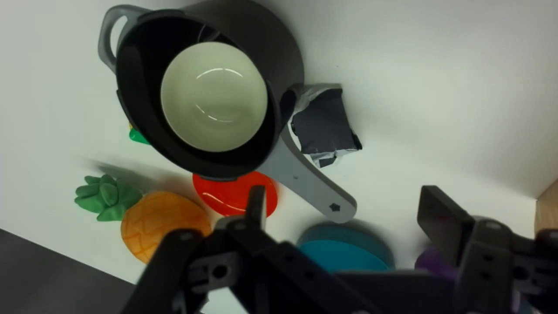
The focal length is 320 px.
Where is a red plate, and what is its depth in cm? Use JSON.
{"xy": [223, 195], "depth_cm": 35.4}
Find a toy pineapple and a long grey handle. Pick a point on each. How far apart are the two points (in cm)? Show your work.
Toy pineapple: at (158, 213), depth ≈ 34.3 cm
Long grey handle: at (285, 167), depth ≈ 21.3 cm
Gap in the image plane ≈ 14.5 cm
Depth gap = 34.3 - 21.3 = 13.0 cm
Straight-line distance = √(gap in the image plane² + depth gap²) = √(14.5² + 13.0²) = 19.5 cm
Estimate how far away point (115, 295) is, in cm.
109.6
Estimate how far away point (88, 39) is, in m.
0.297
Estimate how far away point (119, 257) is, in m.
0.543
